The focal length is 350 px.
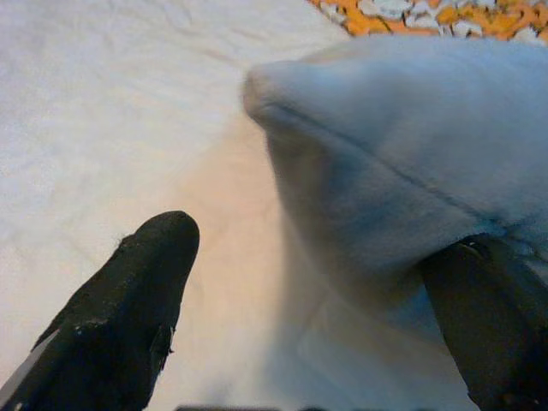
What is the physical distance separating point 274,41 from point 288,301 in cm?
54.3

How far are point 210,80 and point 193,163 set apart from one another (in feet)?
0.665

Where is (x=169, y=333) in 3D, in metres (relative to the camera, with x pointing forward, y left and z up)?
(0.079, 0.024, -0.029)

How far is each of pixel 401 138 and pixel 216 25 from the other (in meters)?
0.733

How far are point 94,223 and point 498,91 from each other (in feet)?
1.127

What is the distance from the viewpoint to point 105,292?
65 mm

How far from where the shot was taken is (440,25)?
0.724 meters

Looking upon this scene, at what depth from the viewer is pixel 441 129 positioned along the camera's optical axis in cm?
8.4

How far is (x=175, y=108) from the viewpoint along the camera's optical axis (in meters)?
0.489

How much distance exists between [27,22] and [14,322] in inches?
26.14

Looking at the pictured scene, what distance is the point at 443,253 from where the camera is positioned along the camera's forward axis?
87 millimetres

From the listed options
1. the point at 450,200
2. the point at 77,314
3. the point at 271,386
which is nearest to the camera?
the point at 77,314

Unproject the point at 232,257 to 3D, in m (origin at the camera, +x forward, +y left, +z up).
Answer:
(0.321, 0.041, -0.047)

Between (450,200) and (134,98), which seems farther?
(134,98)

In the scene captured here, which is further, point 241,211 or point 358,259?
point 241,211

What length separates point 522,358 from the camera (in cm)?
6.3

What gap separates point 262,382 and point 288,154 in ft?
0.730

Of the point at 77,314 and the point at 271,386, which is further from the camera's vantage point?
the point at 271,386

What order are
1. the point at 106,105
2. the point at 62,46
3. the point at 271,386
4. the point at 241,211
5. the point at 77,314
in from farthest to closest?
the point at 62,46 → the point at 106,105 → the point at 241,211 → the point at 271,386 → the point at 77,314

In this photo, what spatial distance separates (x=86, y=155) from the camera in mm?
407

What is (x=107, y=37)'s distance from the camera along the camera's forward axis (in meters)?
0.645

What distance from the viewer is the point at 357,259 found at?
96 mm

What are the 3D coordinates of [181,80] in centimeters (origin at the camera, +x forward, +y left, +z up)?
(54.5, 14.9, 19.9)
